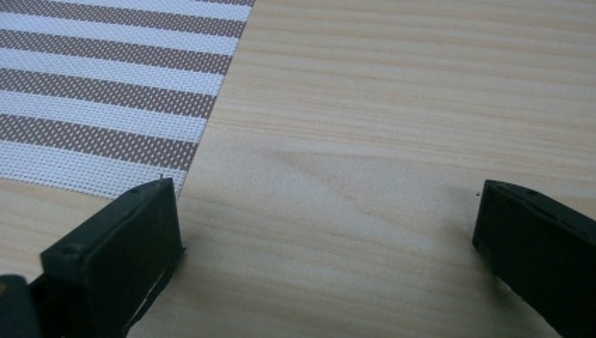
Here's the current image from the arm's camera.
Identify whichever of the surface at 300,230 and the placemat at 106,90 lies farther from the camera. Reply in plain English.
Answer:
Of the surface at 300,230 and the placemat at 106,90, the camera is farther from the placemat at 106,90.
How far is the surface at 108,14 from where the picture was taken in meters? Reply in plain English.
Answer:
The depth of the surface at 108,14 is 0.146 m.
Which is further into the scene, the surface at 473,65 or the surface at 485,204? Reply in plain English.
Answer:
Of the two, the surface at 473,65 and the surface at 485,204, the farther is the surface at 473,65.
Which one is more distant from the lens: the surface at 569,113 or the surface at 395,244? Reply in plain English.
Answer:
Comparing how far the surface at 569,113 and the surface at 395,244 are from the camera, the farther is the surface at 569,113.
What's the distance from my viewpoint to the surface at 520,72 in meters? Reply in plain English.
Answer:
The surface at 520,72 is at a depth of 0.128 m.
